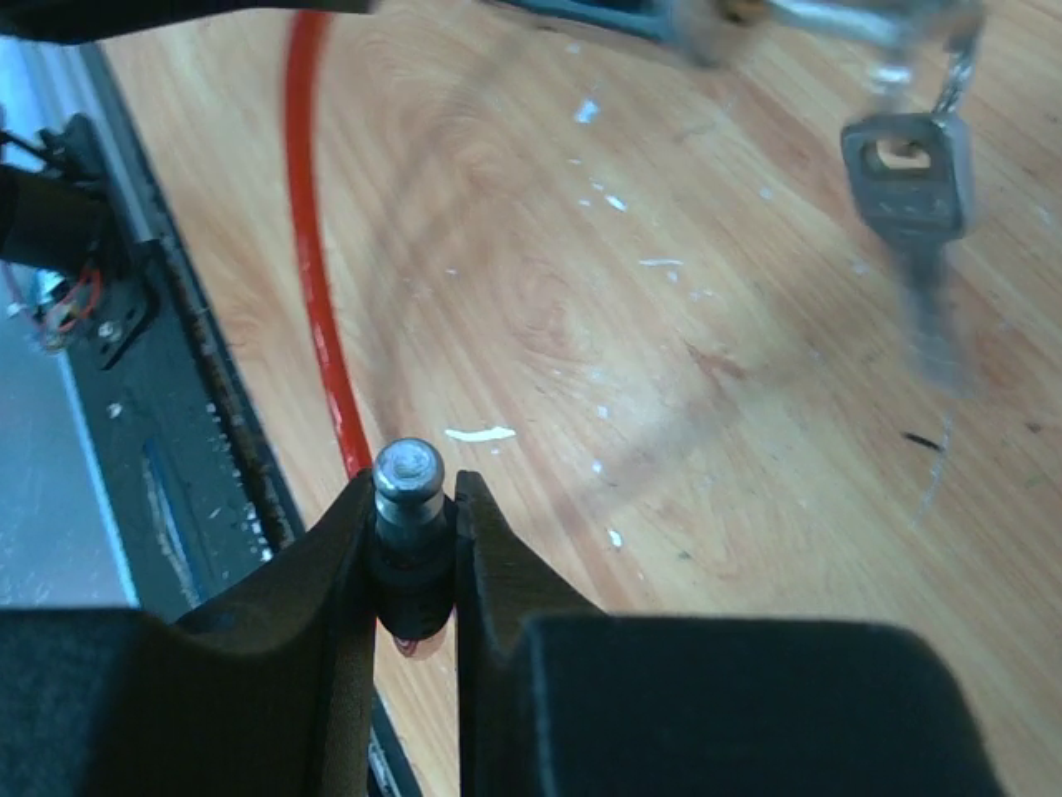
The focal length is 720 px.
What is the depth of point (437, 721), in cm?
29.9
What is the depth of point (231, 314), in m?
0.407
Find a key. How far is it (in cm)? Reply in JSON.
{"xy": [915, 191], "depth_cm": 21.1}
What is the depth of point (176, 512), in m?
0.419
